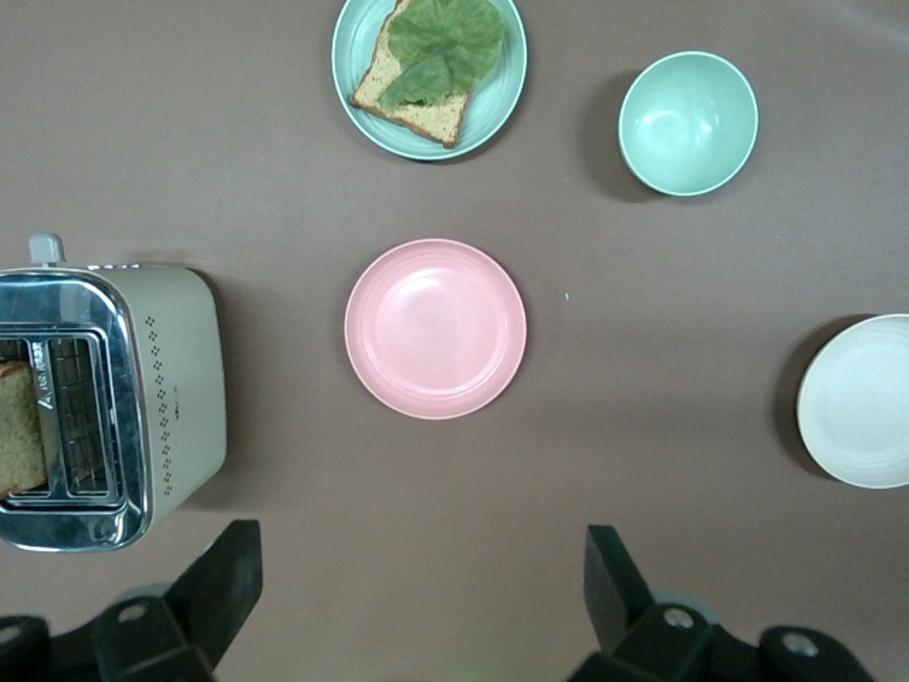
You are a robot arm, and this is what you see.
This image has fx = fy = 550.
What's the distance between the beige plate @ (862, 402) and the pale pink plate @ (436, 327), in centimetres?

About 48.2cm.

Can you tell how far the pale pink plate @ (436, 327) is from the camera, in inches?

The depth is 24.6in.

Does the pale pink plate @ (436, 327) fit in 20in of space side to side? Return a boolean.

true

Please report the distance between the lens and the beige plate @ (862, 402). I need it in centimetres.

60.6cm.

